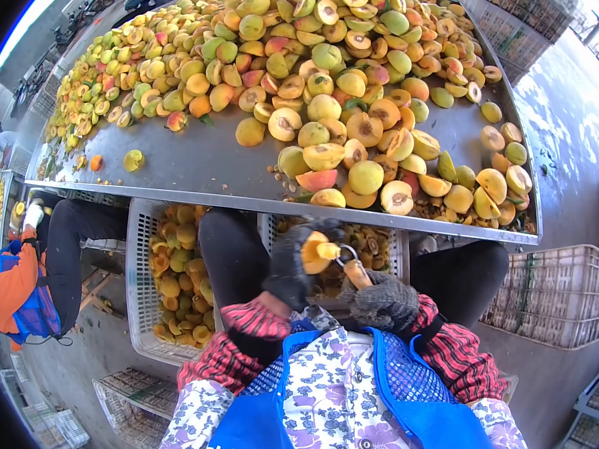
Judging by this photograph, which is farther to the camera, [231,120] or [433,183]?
[231,120]

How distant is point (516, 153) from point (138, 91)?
1.033 metres

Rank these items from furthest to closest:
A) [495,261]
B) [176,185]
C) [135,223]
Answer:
[135,223] > [176,185] > [495,261]

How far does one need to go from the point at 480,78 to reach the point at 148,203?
1110 millimetres

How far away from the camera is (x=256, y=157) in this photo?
467 mm

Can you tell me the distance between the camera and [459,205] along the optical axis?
1.168 feet

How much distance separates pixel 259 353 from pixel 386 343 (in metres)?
0.186

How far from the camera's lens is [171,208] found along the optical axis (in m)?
0.699

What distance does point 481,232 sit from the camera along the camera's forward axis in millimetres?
340

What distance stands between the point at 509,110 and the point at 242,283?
2.653 ft

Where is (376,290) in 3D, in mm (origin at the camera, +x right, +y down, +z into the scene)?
(97, 85, 279)

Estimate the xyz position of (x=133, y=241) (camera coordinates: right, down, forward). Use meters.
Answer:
(-0.547, 0.058, 0.631)

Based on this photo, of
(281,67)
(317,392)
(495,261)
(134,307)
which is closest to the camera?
(317,392)

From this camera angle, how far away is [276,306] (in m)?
0.306

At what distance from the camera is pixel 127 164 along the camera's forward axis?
0.489 m

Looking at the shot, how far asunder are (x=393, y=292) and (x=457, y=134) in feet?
1.375

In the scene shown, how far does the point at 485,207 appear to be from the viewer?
12.99 inches

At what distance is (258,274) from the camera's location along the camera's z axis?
0.402m

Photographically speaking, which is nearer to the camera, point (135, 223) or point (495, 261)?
point (495, 261)

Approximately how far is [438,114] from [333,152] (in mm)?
311

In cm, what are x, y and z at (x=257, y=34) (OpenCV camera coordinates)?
(-10.4, -41.9, 38.8)

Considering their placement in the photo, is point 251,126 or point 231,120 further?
point 231,120

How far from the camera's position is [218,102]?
46.9cm
